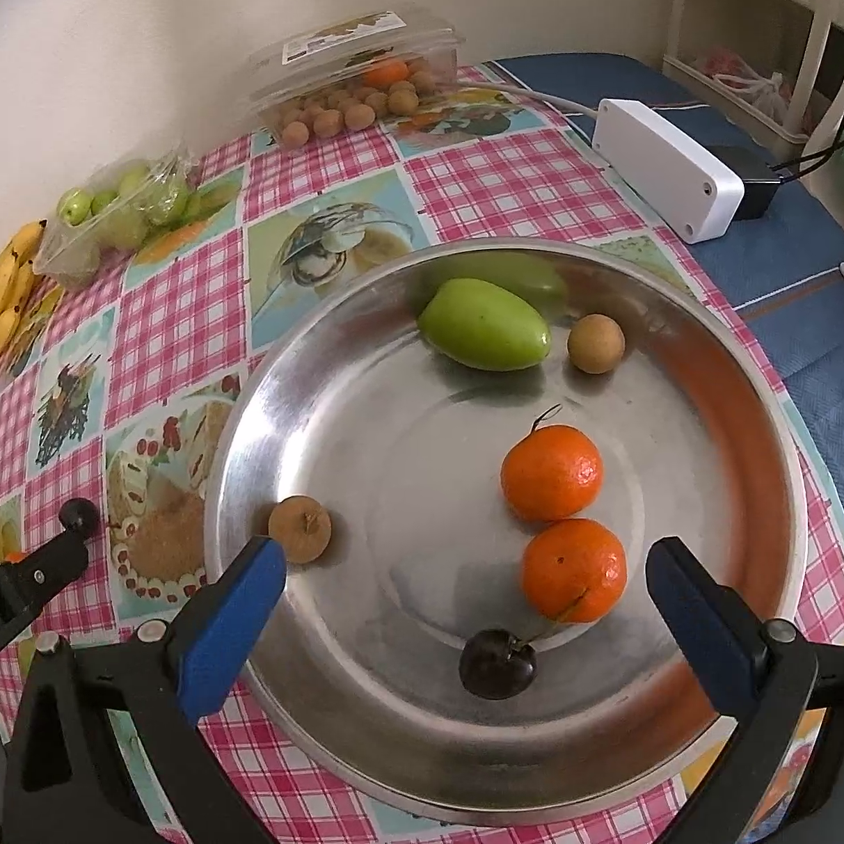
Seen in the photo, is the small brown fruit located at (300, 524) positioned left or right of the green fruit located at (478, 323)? left
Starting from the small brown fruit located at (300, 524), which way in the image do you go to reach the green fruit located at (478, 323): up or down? up
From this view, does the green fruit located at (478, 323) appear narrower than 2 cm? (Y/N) N
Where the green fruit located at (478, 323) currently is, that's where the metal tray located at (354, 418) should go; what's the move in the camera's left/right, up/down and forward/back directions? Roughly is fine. right: 5 cm, up: 4 cm, back: 2 cm
